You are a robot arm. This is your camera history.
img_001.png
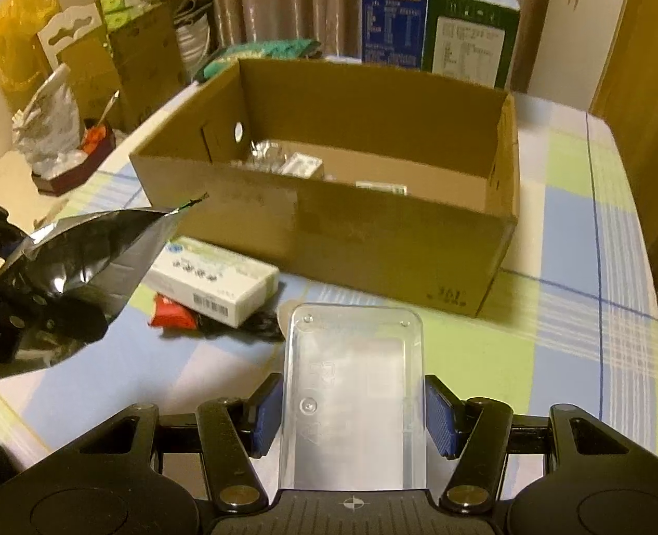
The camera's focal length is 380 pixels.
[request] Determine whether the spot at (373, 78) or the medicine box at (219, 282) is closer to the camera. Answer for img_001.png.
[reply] the medicine box at (219, 282)
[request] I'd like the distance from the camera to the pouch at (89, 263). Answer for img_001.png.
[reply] 0.152 metres
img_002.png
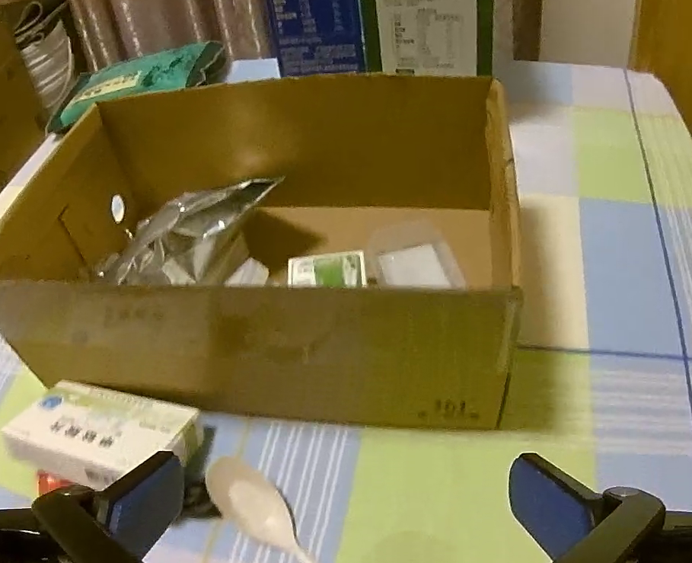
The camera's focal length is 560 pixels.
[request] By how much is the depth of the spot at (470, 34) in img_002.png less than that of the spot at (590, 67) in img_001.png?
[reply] 0.083 metres
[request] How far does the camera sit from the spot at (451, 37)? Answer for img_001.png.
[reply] 0.452 metres
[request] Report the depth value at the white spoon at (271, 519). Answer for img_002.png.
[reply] 0.307 metres
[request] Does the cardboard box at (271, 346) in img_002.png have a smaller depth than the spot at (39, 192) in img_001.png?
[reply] yes
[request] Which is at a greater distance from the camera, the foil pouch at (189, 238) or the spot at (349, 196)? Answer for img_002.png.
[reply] the spot at (349, 196)
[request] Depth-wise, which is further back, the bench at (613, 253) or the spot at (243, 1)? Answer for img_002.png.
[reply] the spot at (243, 1)
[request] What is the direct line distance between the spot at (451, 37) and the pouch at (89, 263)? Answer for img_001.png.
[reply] 0.514 metres
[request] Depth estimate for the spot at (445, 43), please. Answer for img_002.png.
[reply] 0.509 metres
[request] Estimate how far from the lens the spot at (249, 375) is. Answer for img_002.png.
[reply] 0.329 metres
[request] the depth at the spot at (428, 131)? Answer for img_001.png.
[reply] 0.438 metres
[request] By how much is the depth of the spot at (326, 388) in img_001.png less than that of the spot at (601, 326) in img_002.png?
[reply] 0.255 metres
